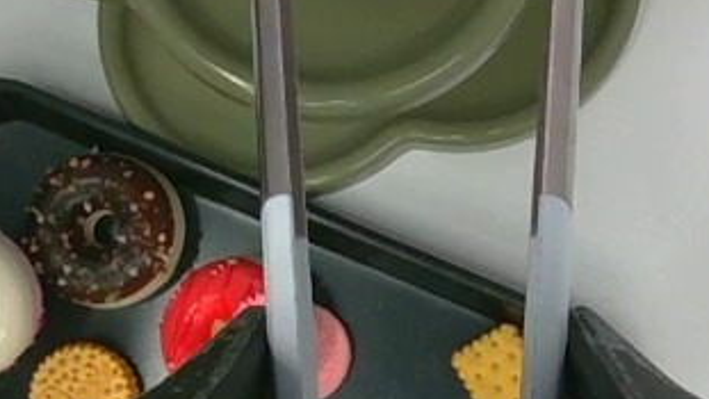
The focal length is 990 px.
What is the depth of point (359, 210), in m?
0.452
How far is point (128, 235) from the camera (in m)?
0.425
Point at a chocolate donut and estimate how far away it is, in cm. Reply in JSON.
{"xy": [108, 210], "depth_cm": 42.9}
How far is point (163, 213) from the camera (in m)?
0.431
